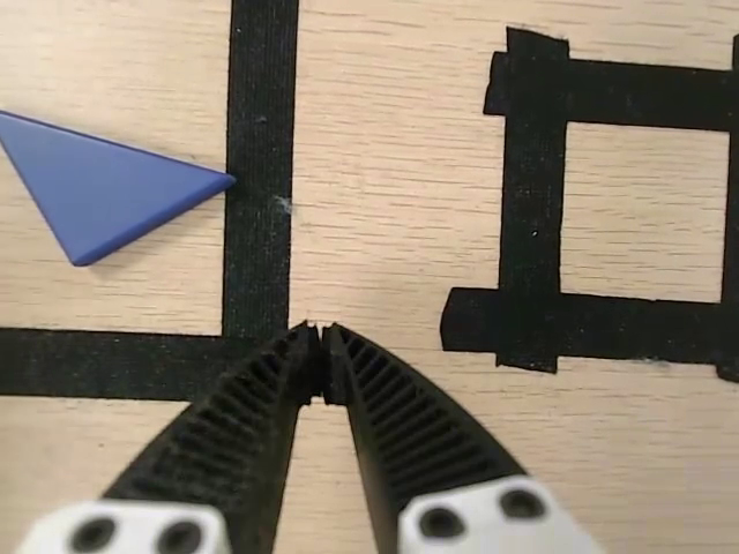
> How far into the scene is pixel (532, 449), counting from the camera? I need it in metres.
0.154 metres
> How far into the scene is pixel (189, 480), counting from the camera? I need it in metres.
0.083 metres
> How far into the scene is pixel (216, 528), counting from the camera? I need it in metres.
0.072 metres
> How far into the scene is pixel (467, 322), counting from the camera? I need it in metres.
0.153 metres
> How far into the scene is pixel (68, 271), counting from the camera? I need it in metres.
0.145 metres
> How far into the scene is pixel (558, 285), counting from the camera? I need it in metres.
0.155 metres
